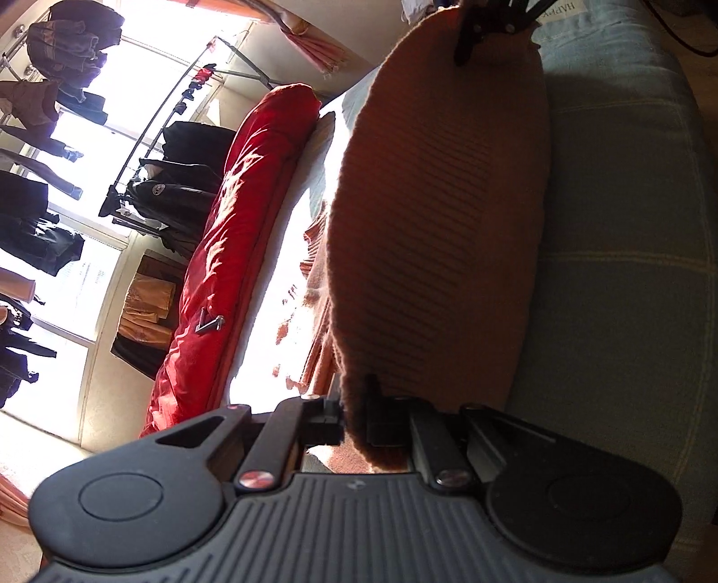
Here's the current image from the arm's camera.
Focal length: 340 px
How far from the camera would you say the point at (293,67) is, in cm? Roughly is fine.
Roughly 190 cm.

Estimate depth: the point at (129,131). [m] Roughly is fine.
Roughly 1.90 m.

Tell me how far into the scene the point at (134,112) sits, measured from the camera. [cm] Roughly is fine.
Roughly 190 cm.

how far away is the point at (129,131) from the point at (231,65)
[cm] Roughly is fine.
Roughly 94 cm.

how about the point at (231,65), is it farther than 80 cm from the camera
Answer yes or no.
Yes.

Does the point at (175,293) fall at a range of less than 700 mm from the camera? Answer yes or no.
No.

